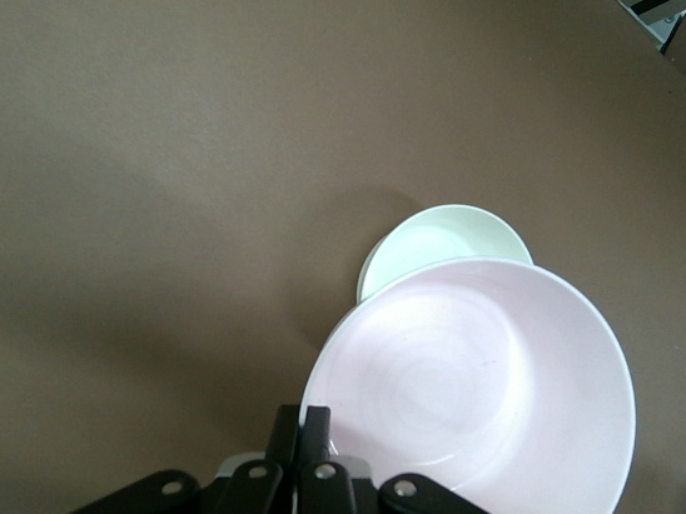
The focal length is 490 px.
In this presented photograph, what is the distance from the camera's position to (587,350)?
17.4 cm

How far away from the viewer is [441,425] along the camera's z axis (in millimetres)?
200

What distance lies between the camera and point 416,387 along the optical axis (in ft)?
0.650

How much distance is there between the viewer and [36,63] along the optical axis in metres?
0.261

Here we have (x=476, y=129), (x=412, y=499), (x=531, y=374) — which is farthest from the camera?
(x=476, y=129)

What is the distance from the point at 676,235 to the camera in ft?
1.304

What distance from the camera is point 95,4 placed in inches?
10.52

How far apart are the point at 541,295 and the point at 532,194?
0.677 feet

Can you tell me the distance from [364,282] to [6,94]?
23.0 cm

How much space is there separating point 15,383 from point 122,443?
6.9 centimetres

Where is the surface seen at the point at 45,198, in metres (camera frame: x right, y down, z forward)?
(-0.167, -0.033, 0.267)

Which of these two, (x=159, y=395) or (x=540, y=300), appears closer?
(x=540, y=300)

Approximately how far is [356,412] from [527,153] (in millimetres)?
246

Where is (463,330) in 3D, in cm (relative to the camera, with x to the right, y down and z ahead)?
(4.8, 2.9, 19.5)

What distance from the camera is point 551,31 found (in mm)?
351

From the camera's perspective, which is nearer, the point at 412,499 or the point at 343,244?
the point at 412,499

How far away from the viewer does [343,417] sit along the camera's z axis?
0.633 ft

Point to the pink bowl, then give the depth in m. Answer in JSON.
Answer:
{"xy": [480, 397], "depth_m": 0.200}

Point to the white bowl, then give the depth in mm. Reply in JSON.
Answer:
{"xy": [445, 236], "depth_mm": 323}
